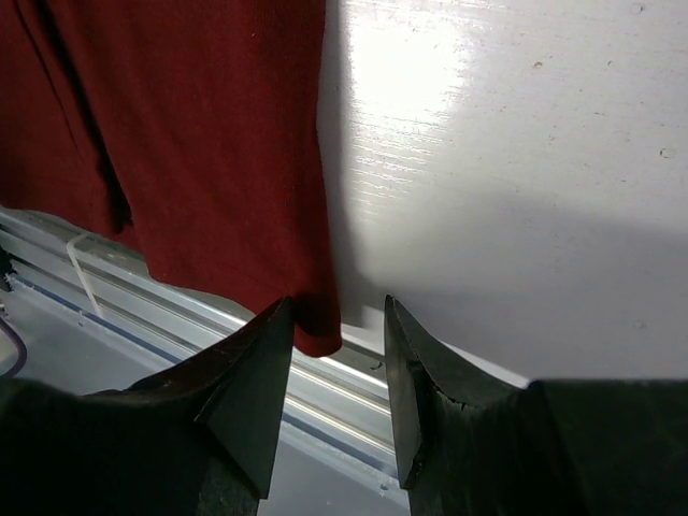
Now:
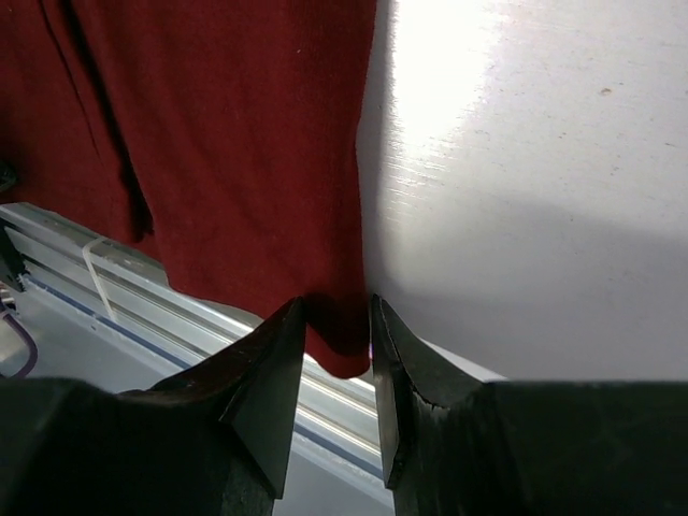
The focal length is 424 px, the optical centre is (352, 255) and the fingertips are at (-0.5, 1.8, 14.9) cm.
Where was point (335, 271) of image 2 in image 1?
[302, 251]
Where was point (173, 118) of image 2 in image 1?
[147, 109]
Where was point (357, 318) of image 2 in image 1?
[328, 299]
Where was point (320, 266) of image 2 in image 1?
[288, 246]
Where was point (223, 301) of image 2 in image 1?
[201, 288]
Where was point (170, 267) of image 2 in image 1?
[150, 257]
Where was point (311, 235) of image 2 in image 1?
[280, 217]
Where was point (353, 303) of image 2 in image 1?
[323, 284]
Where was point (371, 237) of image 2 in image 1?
[337, 217]
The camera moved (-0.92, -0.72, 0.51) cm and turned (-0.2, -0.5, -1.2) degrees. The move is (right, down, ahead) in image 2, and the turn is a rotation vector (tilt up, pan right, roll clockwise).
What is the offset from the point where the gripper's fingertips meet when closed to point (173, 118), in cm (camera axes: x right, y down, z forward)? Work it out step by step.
In image 1: (147, 109)
Lens distortion: small
With the camera's turn undone = (147, 109) rotated by (0.2, 0.5, 1.2) degrees = (154, 104)
Parallax in x = 154 - 173 = -19 px
Pixels from centre = 154 - 352 = -198 px
Depth = (focal length × move right - pixels from centre × move ahead) / parallax = (424 × (-0.92) - (-198) × 0.51) / (-19) = (-390.08 - (-100.98)) / (-19) = -289.1 / (-19) = 15.2 cm
Right of the camera = (x - centre x) × depth / focal length = (173 - 352) × 15.2 / 424 = -6.4 cm
Down from the camera = (y - centre y) × depth / focal length = (118 - 255) × 15.2 / 424 = -4.9 cm
Offset = (right, down, depth) - fingertips = (-6.4, -4.9, 15.2) - (-0.5, 1.8, 14.9) = (-5.9, -6.7, 0.3) cm
Between the fingers? no
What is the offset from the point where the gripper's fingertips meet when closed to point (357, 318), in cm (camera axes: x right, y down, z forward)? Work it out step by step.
In image 1: (328, 299)
Lens distortion: small
With the camera's turn undone = (328, 299) rotated by (0.2, 0.5, 1.2) degrees = (331, 297)
Parallax in x = 331 - 357 = -26 px
Pixels from centre = 331 - 352 = -21 px
Depth = (focal length × move right - pixels from centre × move ahead) / parallax = (424 × (-0.92) - (-21) × 0.51) / (-26) = (-390.08 - (-10.71)) / (-26) = -379.37 / (-26) = 14.6 cm
Right of the camera = (x - centre x) × depth / focal length = (357 - 352) × 14.6 / 424 = 0.2 cm
Down from the camera = (y - centre y) × depth / focal length = (318 - 255) × 14.6 / 424 = 2.2 cm
Offset = (right, down, depth) - fingertips = (0.2, 2.2, 14.6) - (-0.5, 1.8, 14.9) = (0.7, 0.4, -0.3) cm
Between the fingers? yes
